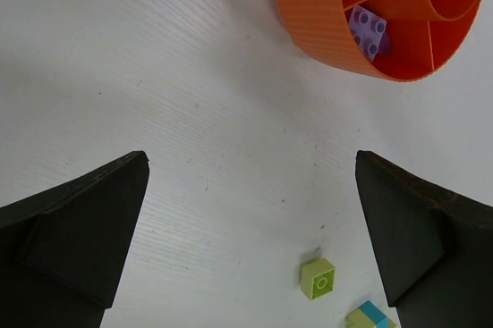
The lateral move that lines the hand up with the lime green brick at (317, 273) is 6.3 cm right.
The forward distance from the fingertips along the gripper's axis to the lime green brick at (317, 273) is 2.4 cm.
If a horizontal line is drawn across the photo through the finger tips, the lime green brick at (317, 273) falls below it.
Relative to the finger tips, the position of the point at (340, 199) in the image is lower.
